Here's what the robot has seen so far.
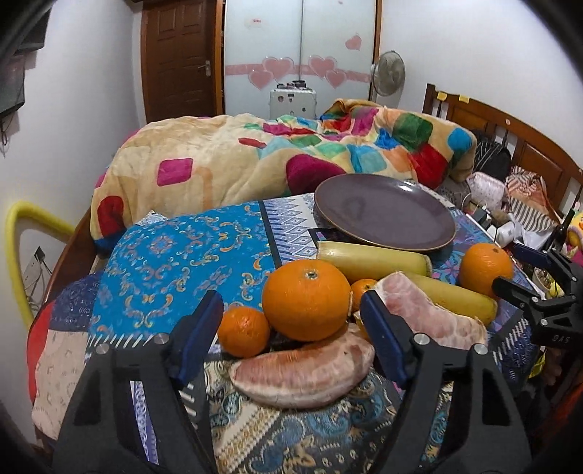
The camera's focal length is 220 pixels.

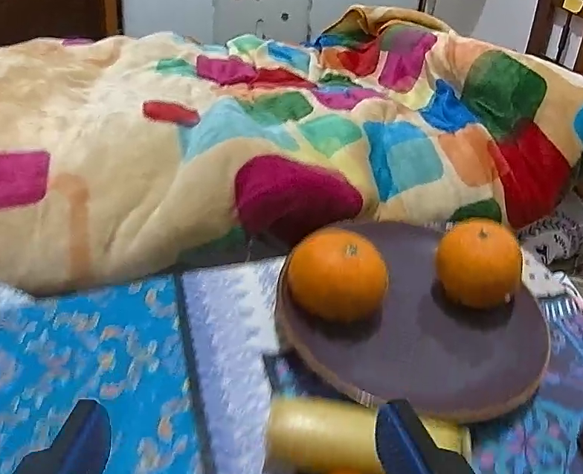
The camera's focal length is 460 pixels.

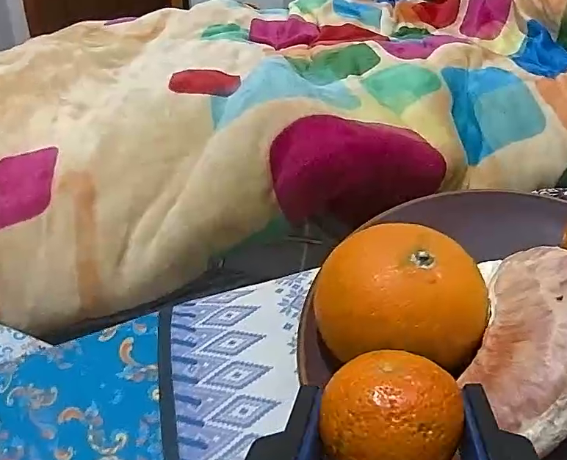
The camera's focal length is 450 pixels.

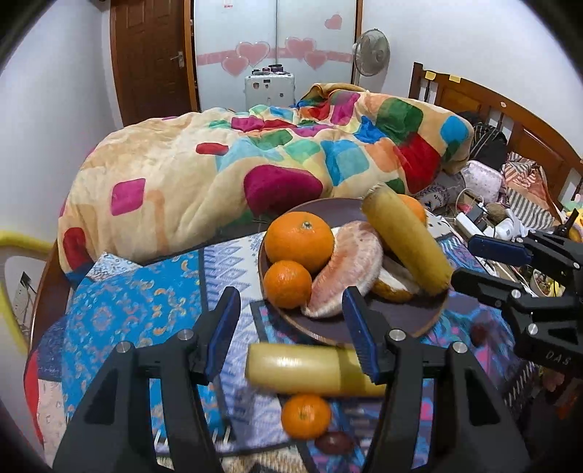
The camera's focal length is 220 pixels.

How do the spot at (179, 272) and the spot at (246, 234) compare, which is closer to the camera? spot at (179, 272)
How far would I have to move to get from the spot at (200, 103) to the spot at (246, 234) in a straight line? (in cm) 172
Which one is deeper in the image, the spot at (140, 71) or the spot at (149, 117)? spot at (149, 117)
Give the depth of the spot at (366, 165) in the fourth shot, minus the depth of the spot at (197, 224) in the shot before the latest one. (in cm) 14
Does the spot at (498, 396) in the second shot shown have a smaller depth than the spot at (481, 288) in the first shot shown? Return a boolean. false
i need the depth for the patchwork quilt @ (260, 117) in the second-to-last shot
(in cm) 37
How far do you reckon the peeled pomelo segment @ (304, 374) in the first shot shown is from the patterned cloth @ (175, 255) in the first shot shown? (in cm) 18
